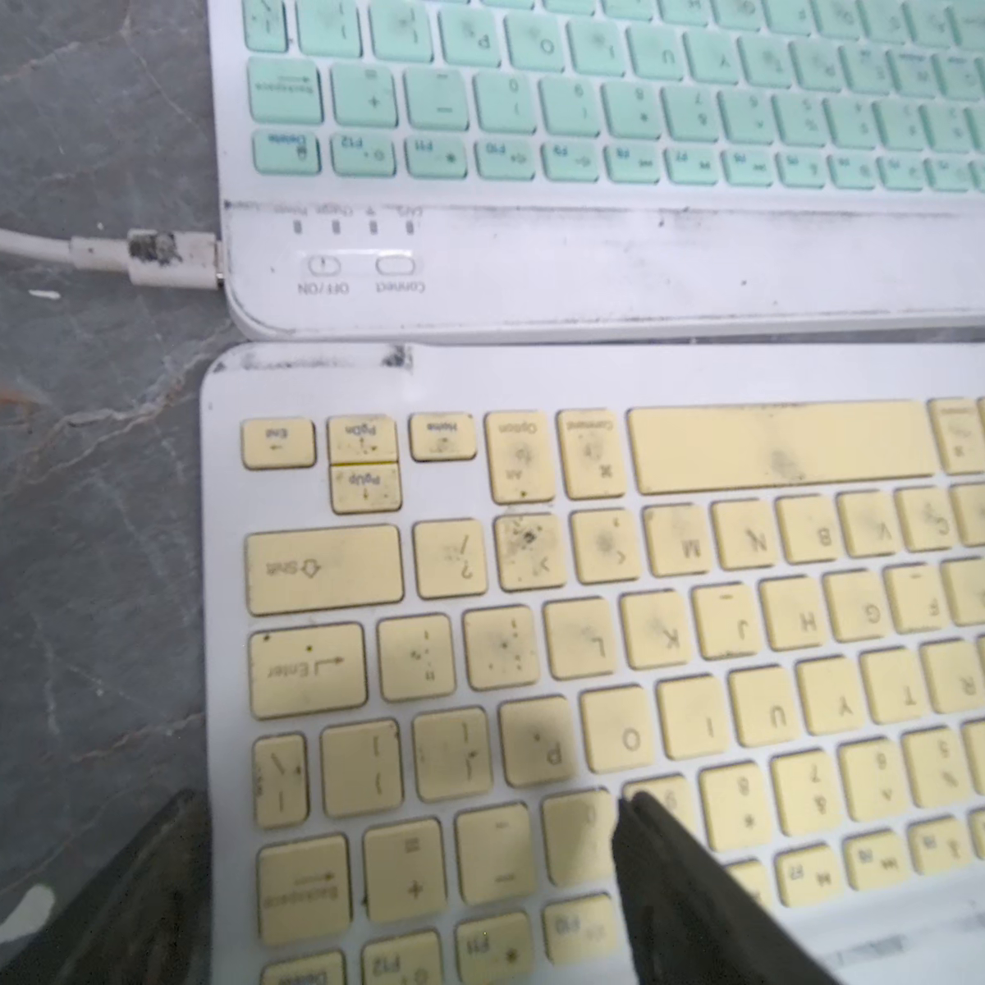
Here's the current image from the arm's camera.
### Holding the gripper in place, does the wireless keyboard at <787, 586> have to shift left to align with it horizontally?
Yes

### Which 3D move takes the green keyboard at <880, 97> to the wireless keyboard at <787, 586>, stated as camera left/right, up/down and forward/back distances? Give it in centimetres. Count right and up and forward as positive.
(-5.1, -12.7, -3.6)

